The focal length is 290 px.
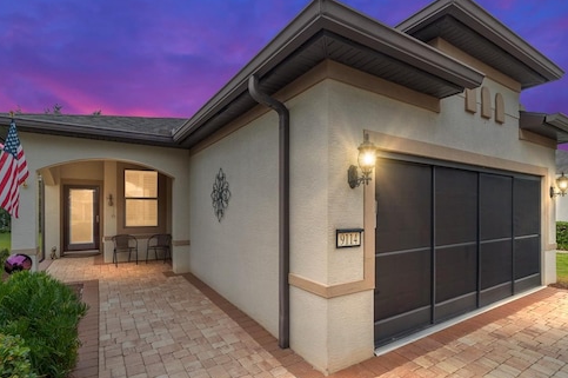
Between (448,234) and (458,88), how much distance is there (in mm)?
2020

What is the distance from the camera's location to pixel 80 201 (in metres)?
10.3

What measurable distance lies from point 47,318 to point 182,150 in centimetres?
530

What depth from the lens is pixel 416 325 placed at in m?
3.88

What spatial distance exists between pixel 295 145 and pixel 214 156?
2.84 metres

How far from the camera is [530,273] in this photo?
5979 mm

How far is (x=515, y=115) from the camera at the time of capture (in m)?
5.61

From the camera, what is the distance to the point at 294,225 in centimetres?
349

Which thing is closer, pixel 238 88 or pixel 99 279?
pixel 238 88

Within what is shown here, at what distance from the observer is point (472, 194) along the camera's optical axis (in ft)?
15.6

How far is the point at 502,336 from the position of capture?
3.81 meters

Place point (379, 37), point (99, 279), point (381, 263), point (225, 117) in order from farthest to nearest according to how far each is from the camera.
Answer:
point (99, 279) > point (225, 117) > point (381, 263) > point (379, 37)

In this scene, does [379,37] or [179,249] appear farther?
[179,249]

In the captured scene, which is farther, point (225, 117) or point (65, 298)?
point (225, 117)

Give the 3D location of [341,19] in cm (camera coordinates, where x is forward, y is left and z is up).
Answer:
(254, -47, 138)

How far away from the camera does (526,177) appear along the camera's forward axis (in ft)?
19.4

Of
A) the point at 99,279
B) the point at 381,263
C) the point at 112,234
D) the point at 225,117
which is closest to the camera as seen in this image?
the point at 381,263

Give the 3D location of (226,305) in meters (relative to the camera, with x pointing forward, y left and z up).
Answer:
(4.93, 1.01, -2.06)

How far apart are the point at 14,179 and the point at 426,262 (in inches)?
263

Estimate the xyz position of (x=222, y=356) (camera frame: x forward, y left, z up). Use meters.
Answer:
(3.23, 0.71, -1.95)

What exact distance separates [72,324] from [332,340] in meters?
2.60

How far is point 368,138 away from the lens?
333cm

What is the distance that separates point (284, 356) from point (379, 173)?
244cm
